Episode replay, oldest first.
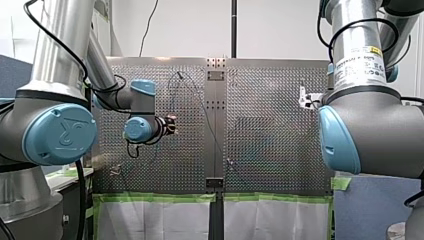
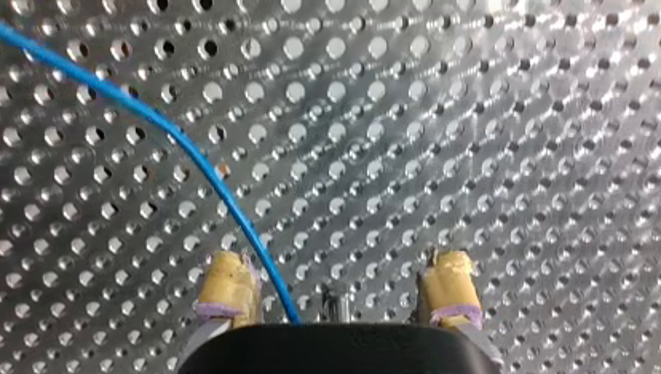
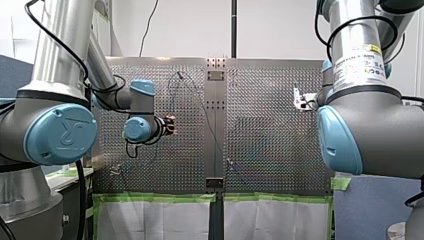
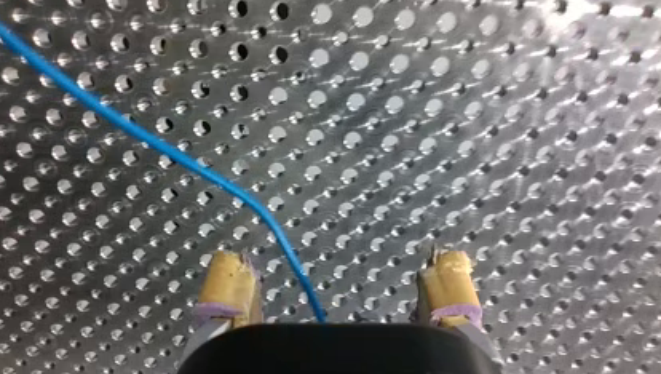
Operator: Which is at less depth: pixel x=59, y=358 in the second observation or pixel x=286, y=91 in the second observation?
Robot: Pixel x=286, y=91 in the second observation is nearer.
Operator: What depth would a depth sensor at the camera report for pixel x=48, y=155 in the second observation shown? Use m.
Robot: 0.243 m, roughly.
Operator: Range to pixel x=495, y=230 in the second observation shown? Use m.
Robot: Maybe 0.264 m.
